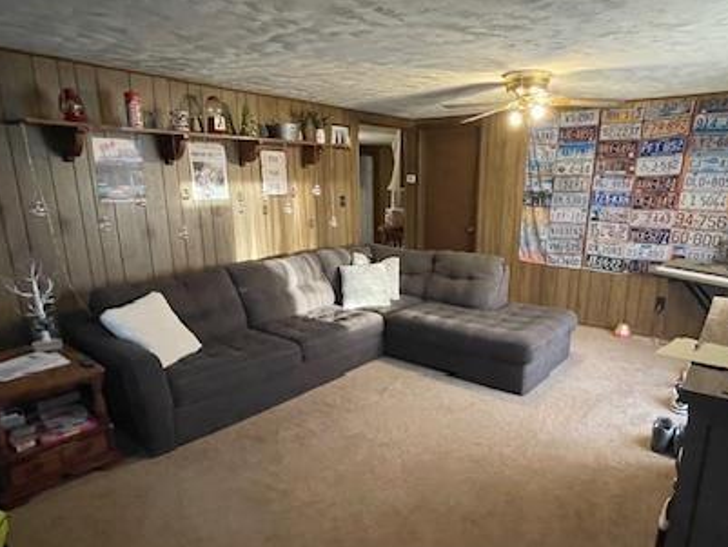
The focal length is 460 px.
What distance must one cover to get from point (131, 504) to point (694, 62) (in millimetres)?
3909

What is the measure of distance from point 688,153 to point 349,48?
310 cm

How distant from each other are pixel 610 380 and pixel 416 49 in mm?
2610

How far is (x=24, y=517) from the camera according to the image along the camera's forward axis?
2.11 meters

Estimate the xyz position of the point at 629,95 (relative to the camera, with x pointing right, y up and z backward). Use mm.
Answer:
(2253, 1493, -3803)

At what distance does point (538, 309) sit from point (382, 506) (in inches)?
90.3

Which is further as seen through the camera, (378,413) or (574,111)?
(574,111)

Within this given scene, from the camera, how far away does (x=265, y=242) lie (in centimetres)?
416

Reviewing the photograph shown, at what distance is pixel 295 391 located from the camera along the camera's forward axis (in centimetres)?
314

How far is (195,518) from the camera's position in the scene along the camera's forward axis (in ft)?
6.67

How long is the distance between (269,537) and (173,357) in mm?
1272

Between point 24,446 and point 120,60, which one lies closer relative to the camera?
point 24,446

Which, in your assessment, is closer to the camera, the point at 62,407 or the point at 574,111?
the point at 62,407

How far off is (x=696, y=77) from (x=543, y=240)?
197cm

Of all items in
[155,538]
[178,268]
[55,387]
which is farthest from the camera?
[178,268]

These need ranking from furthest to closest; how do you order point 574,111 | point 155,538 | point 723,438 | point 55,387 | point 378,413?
point 574,111 → point 378,413 → point 55,387 → point 155,538 → point 723,438

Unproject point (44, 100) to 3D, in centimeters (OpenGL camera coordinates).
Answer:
(-179, 96, -288)

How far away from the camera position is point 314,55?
274 centimetres

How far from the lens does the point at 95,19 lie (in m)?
2.20

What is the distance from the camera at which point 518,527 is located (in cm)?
186

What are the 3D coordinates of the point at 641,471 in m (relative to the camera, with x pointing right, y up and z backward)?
(1.42, -1.01, -2.17)

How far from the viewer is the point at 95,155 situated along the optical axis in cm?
311

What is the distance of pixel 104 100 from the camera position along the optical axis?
3111 millimetres
